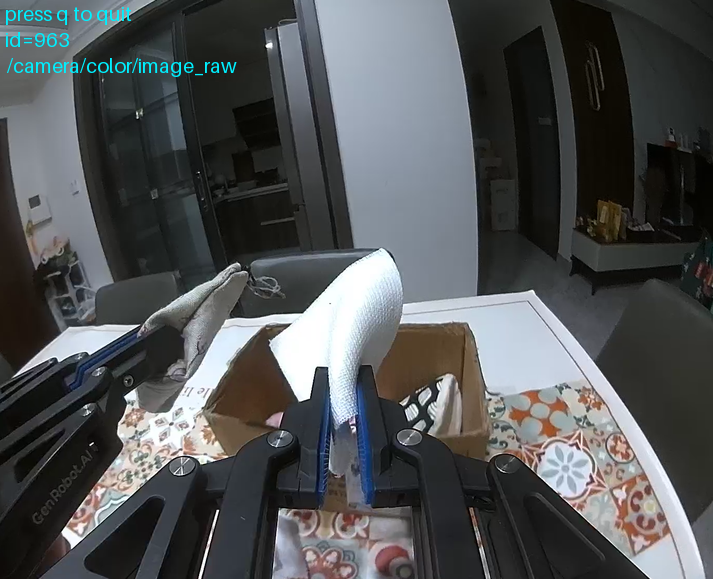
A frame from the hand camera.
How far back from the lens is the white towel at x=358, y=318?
13.8 cm

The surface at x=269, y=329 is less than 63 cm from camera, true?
yep

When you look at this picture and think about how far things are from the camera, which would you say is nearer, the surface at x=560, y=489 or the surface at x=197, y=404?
the surface at x=560, y=489

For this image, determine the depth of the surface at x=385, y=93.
116.3 cm

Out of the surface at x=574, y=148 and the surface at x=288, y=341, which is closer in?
the surface at x=288, y=341

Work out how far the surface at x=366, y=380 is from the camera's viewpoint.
11.5 cm

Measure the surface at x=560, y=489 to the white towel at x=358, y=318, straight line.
32.0 cm

